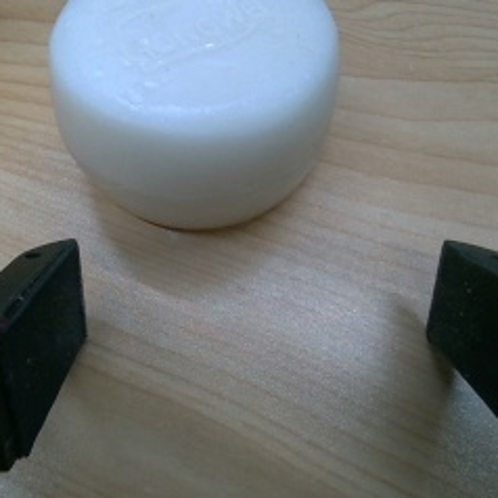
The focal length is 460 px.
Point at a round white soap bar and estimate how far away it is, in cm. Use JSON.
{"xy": [195, 78], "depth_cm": 8.9}
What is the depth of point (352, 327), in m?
0.10
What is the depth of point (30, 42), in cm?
14.7
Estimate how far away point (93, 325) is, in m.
0.10
